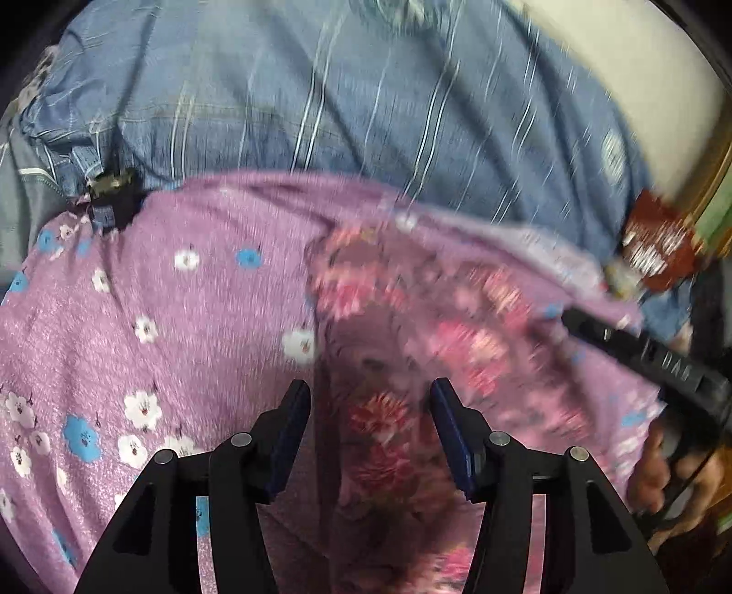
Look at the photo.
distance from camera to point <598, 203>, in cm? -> Approximately 34.0 cm
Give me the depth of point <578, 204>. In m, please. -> Approximately 0.336 m
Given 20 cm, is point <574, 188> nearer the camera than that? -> No
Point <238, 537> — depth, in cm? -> Approximately 3.9 cm
